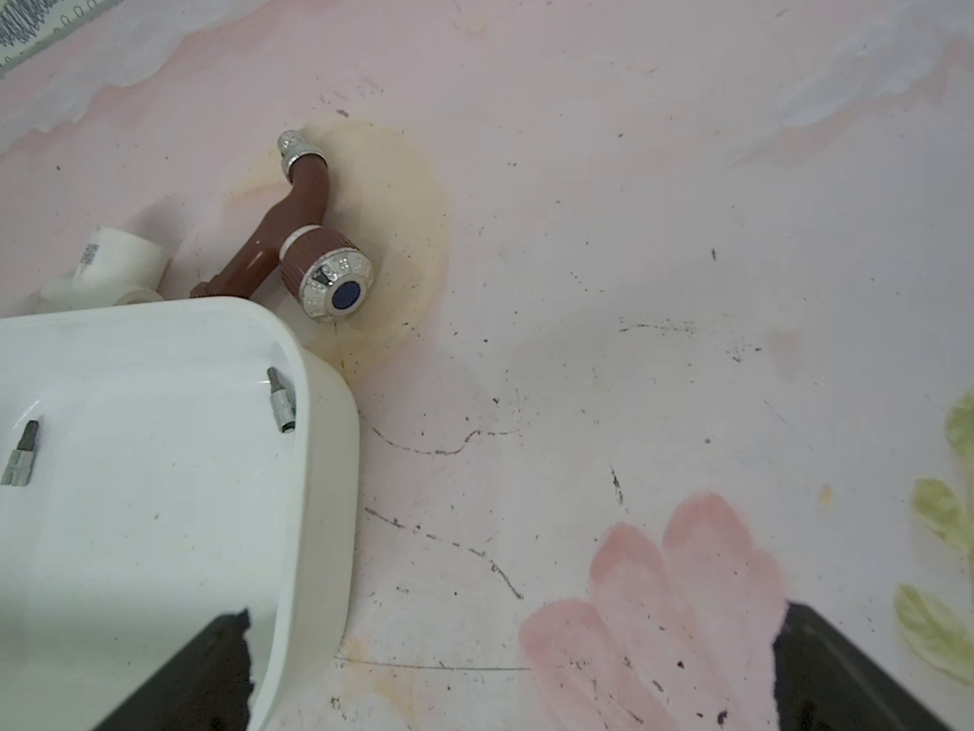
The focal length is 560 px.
how much further forward from the jaw tips to the brown tap fitting seen at (313, 241) Around 18.8 centimetres.
How much do the fingers need to go left or right to get in line with the brown tap fitting seen at (313, 241)? 9.3 centimetres to the left.
How far away does the white pipe elbow seen at (114, 266) sit from the point where this was shot? Around 29.3 centimetres.
Before grasping the white pipe elbow seen at (114, 266), does the gripper need to go left? Yes.
